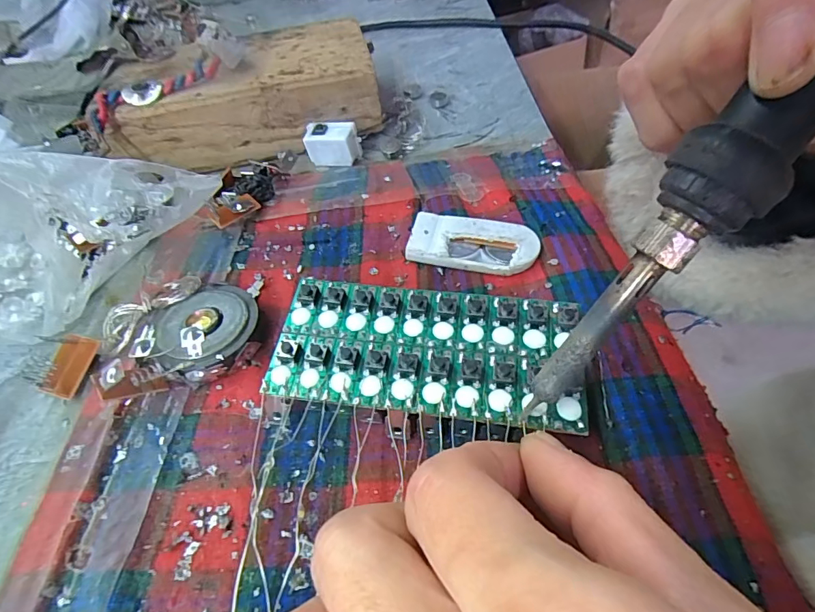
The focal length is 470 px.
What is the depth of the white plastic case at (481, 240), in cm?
18.8
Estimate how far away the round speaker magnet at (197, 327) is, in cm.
16.6
